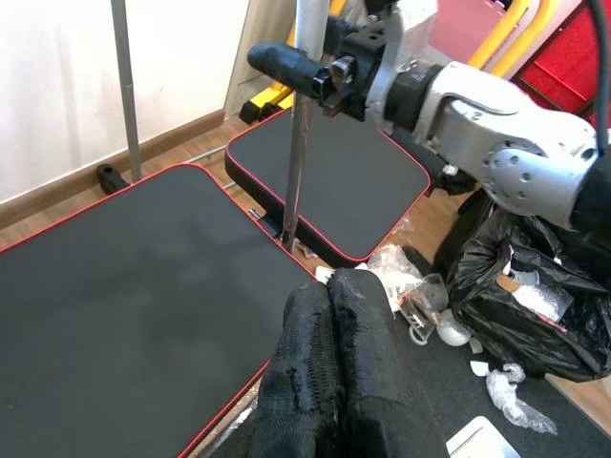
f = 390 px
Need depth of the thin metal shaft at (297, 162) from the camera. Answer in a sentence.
From where the picture was taken, the thin metal shaft at (297, 162) is about 43.0 centimeters away.
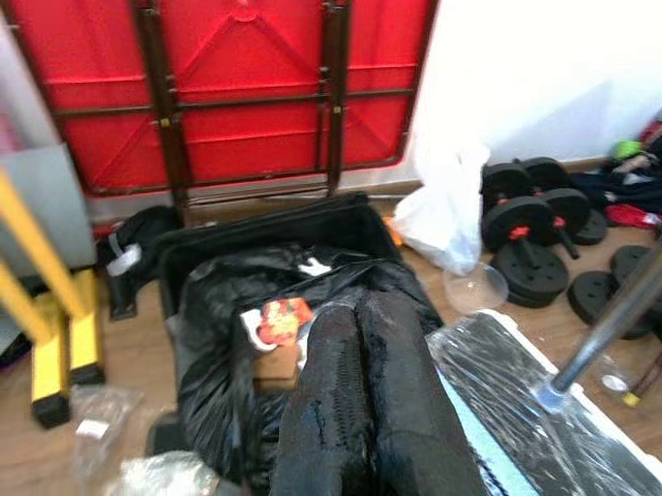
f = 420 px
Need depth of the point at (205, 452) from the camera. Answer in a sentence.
From where the picture was taken, the point at (205, 452) is about 63.9 centimeters away.
